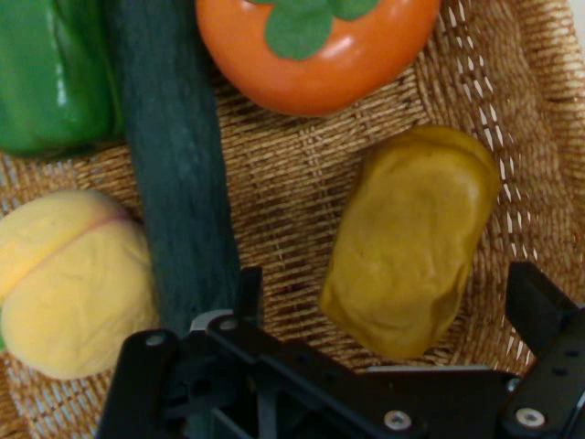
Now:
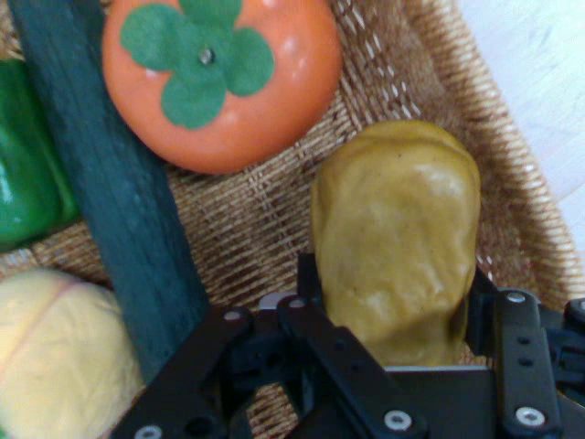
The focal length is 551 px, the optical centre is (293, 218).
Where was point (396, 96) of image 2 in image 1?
[470, 70]
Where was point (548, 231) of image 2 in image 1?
out of view
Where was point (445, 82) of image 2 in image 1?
[531, 57]
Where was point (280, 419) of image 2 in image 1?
hidden
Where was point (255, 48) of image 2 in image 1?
out of view
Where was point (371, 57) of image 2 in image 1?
[452, 22]
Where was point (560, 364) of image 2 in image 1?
out of view
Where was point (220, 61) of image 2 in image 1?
out of view
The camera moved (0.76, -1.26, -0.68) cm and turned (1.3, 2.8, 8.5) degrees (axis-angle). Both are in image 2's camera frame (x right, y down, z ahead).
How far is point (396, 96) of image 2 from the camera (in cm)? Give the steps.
In image 1: (470, 70)
Lens distortion: small
With the camera's turn undone = (470, 70) rotated by (-1.3, -2.8, -8.5) degrees = (418, 63)
Parallax in y = 63 − 96 = -33 px
Pixels from centre = 63 − 218 = -155 px
Depth = (focal length × move down − pixels from centre × move ahead) / parallax = (551 × (-1.26) − (-155) × (-0.68)) / (-33) = (-694.26 − 105.4) / (-33) = -799.66 / (-33) = 24.2 cm
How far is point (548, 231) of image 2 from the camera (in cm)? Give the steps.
In image 1: out of view, so can't triangulate
Depth ≈ 18.8 cm
